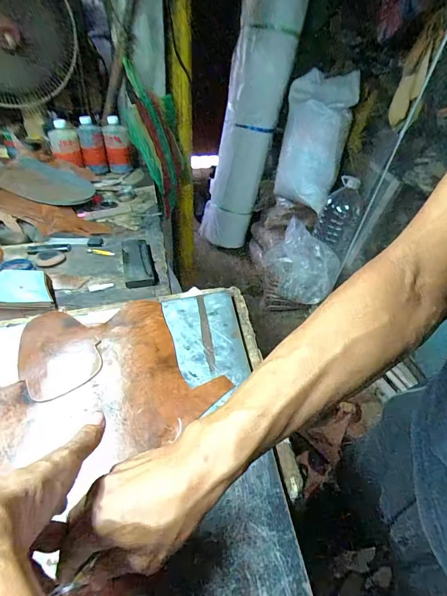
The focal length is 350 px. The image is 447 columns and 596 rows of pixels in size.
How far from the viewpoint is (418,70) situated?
1321mm

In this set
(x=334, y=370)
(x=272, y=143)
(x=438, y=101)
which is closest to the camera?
(x=334, y=370)

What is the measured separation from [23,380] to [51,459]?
0.253 m

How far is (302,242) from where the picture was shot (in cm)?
174.4

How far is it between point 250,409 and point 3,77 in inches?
45.45

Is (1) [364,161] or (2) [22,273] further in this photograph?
(1) [364,161]

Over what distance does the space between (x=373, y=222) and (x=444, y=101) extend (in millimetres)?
533

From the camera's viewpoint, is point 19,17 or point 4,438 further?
point 19,17

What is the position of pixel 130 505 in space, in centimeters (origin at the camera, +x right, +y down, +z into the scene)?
(-6.4, 14.3, 24.4)

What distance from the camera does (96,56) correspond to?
1.316 metres

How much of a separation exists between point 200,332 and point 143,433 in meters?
0.157

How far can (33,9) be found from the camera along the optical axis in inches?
36.64

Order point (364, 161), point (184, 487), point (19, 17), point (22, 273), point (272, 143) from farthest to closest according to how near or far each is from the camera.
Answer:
point (272, 143) > point (364, 161) > point (19, 17) > point (22, 273) > point (184, 487)

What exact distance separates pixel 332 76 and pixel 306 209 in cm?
72.5

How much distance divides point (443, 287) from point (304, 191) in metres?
1.722

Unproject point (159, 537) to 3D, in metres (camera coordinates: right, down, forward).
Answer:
(-0.043, 0.162, 0.238)

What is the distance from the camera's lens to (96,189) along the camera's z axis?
3.150ft

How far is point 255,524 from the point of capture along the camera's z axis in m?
0.325

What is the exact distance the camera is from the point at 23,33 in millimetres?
939

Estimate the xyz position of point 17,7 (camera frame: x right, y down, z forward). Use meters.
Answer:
(-0.530, -0.749, 0.909)

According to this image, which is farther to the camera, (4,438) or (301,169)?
(301,169)

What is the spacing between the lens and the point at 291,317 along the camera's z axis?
1.886 m

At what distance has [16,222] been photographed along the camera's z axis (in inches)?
31.97
